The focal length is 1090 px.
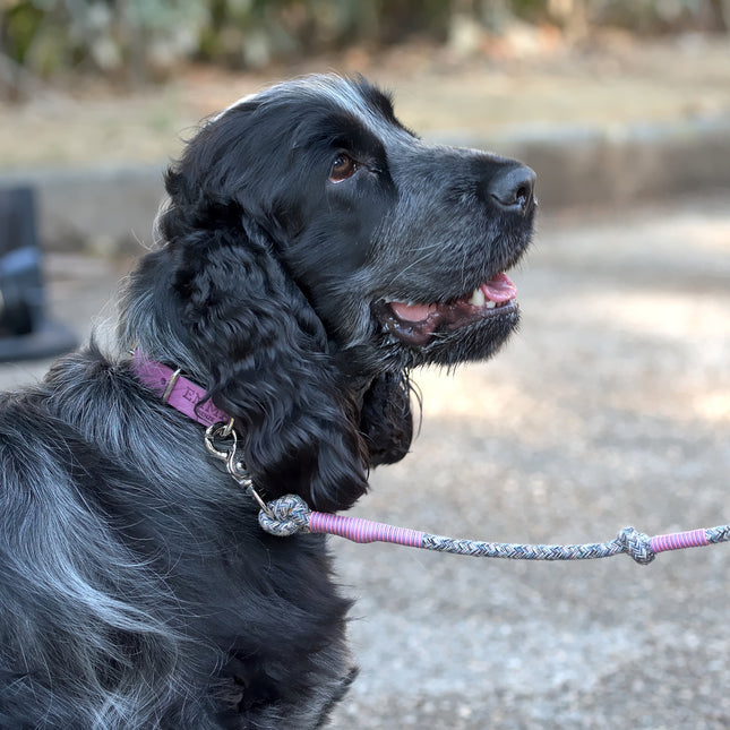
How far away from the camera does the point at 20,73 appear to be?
1128cm

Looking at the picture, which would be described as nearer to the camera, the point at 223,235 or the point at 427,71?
the point at 223,235

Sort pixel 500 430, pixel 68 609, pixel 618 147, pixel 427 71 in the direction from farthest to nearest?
pixel 427 71
pixel 618 147
pixel 500 430
pixel 68 609

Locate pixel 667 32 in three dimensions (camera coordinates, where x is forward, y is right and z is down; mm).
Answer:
(15609, 4325, -4763)

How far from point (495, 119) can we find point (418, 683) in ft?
25.8

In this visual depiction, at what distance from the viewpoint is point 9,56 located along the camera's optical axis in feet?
38.4

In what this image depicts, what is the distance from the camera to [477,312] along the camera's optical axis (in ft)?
8.30

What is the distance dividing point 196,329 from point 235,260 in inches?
6.6

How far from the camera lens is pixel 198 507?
217 cm

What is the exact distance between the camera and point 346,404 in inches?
93.4

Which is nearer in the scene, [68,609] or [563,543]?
[68,609]

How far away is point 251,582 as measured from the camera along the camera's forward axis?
2.16 m

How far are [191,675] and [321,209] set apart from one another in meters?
1.01

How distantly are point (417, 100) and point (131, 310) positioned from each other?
899 centimetres

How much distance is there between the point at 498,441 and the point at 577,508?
30.4 inches

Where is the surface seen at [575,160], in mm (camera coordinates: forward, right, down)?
(9656, 1864, -1814)

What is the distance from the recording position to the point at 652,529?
161 inches

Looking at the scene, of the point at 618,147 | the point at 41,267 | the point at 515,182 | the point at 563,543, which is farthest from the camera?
the point at 618,147

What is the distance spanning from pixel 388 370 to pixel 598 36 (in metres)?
13.6

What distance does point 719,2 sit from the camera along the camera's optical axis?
611 inches

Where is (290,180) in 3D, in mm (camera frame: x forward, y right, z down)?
(2350, -161, -397)

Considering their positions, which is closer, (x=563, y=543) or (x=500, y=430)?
(x=563, y=543)

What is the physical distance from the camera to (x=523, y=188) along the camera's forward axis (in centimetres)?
253
